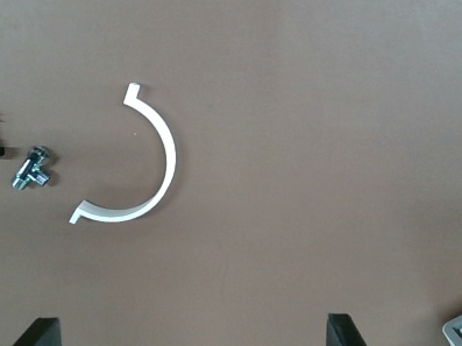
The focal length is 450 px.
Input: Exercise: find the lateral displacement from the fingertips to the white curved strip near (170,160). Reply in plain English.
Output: The side-to-side move that centers the gripper on the white curved strip near (170,160) is 5.8 cm left.
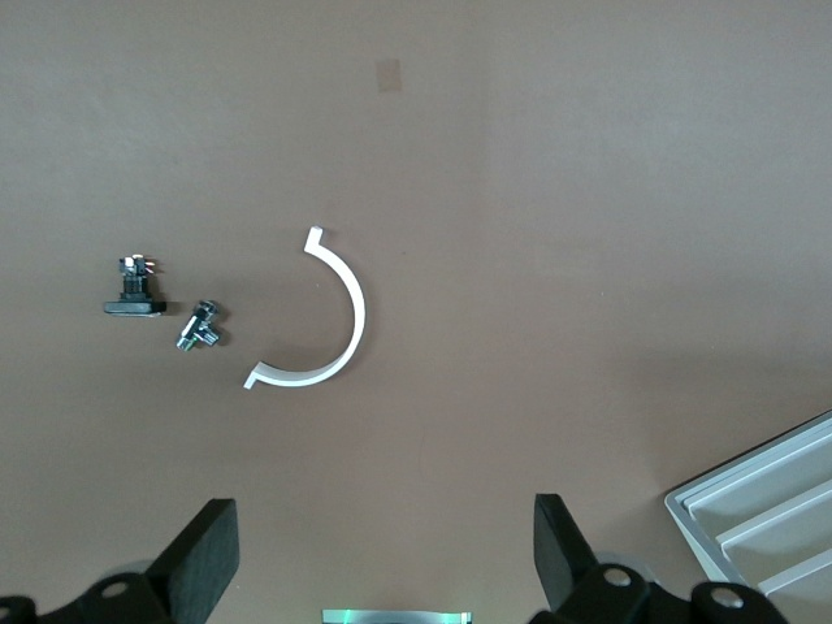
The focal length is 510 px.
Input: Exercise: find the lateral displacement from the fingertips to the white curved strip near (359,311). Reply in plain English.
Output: The side-to-side move that centers the gripper on the white curved strip near (359,311) is 5.5 cm left.
